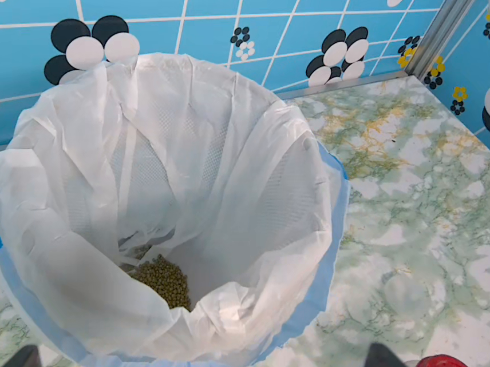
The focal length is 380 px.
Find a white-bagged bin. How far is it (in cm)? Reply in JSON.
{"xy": [44, 211], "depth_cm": 24.8}
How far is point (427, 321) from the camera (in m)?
0.52
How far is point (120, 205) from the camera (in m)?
0.45
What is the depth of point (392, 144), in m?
0.74
